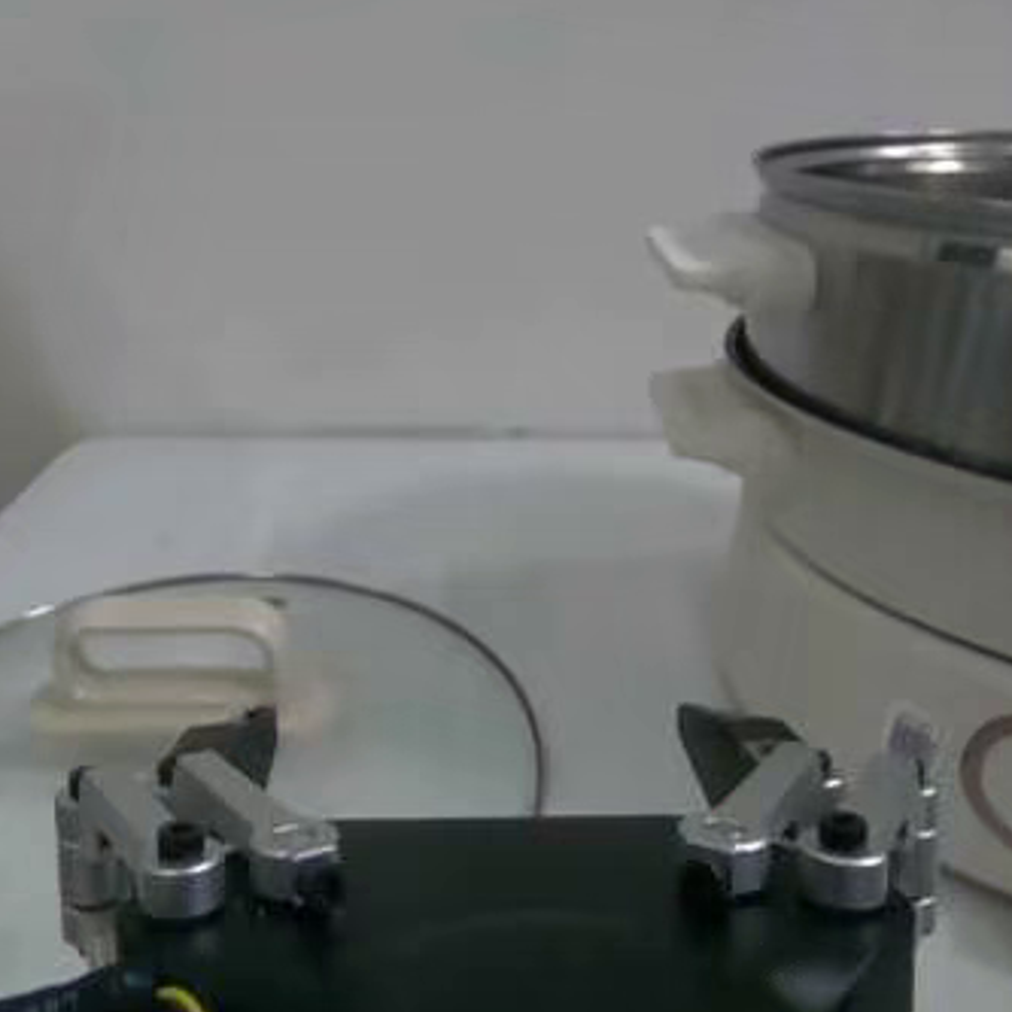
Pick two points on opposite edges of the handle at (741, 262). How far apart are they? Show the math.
Real span ≈ 4.8 cm
Endpoints: (660, 262), (812, 262)
Apparent span = 812 - 660 = 152 px
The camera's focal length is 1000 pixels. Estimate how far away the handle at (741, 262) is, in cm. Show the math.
Depth = focal length * real span / apparent span = 1000 * 4.8 / 152 = 31.6 cm
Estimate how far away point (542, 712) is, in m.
0.428
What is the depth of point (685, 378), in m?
0.393
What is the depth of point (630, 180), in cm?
64.7
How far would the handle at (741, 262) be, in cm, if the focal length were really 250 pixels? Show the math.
Depth = focal length * real span / apparent span = 250 * 4.8 / 152 = 7.9 cm
